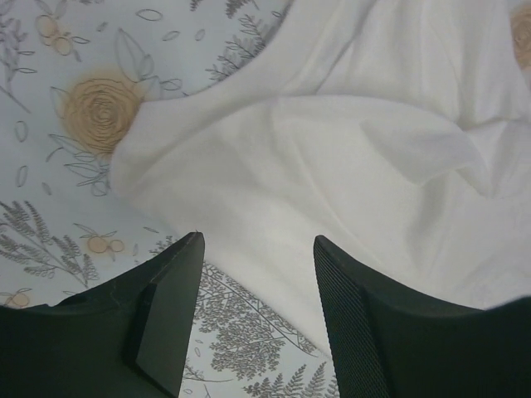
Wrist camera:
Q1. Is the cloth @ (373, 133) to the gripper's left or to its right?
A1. right

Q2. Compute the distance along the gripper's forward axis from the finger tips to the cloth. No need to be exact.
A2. 85 millimeters from the fingertips.

